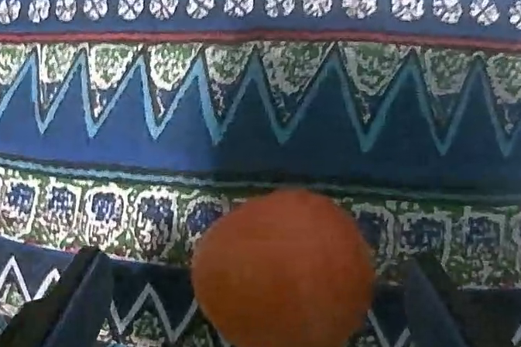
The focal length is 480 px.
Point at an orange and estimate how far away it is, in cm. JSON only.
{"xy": [282, 272], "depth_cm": 10.6}
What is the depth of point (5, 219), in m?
0.164
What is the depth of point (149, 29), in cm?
17.0
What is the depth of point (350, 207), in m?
0.147
